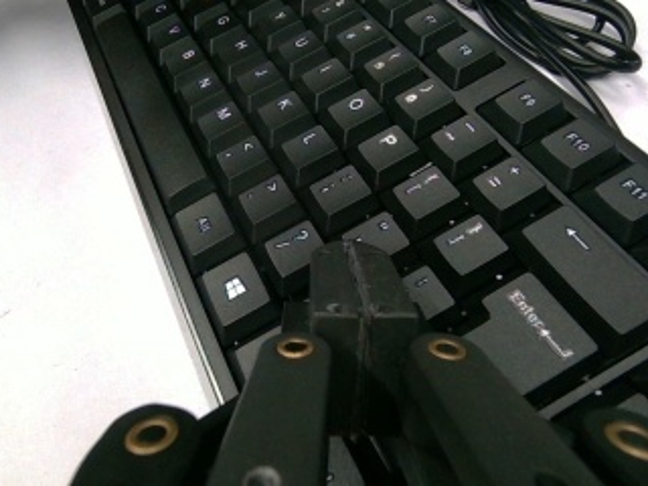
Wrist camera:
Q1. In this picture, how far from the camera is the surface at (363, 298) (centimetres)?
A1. approx. 7.5 cm

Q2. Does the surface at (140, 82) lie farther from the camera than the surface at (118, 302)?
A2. yes

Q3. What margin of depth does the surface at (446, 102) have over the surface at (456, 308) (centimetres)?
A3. approx. 2.8 cm

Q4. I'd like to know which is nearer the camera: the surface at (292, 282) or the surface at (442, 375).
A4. the surface at (442, 375)

